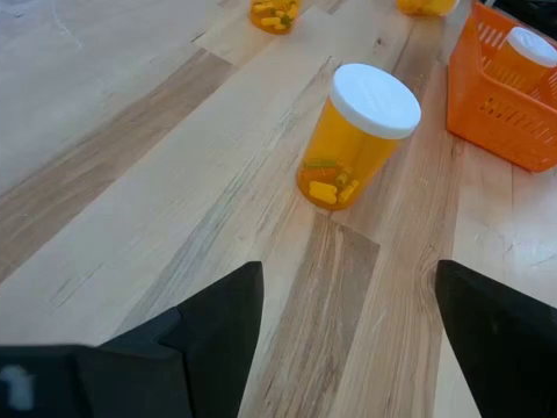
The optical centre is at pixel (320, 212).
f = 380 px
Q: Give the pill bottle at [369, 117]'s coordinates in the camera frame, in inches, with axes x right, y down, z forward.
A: [0.8, -1.6, 6.3]
